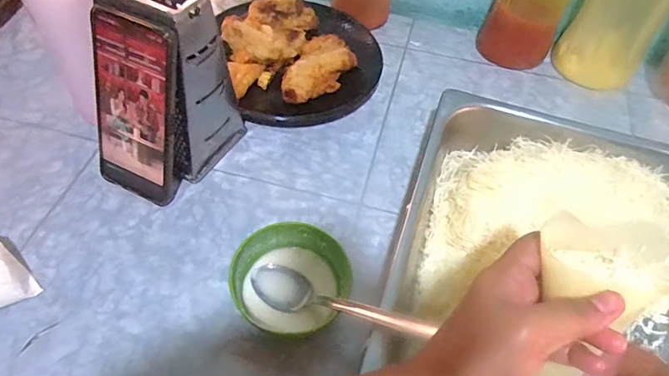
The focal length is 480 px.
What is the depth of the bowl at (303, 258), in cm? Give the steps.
Edge pixels: (227, 279), (353, 279)
Physical size across the view ≈ 10.2 cm
Size in the image = 353 - 227 = 126 px
Distance from the camera = focal length · physical size / size in the image = 480 · 10.2 / 126 = 38.9 cm
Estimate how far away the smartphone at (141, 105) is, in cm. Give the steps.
Edge pixels: (133, 17), (138, 195)
Physical size across the view ≈ 15.5 cm
Size in the image = √((138 - 133)² + (195 - 17)²) = 178 px
Distance from the camera = focal length · physical size / size in the image = 480 · 15.5 / 178 = 41.8 cm
